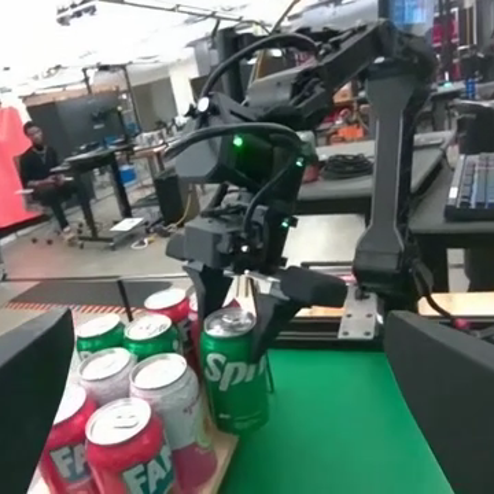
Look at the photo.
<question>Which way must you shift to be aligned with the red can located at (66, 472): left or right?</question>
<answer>Left, I think.</answer>
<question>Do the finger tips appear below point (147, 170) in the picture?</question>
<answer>Yes.</answer>
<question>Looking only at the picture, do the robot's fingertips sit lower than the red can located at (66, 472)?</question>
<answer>No.</answer>
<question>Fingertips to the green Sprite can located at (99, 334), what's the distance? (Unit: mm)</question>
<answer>Looks like 424 mm.</answer>
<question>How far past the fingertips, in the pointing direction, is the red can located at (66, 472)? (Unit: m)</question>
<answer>About 0.192 m along the axis.</answer>
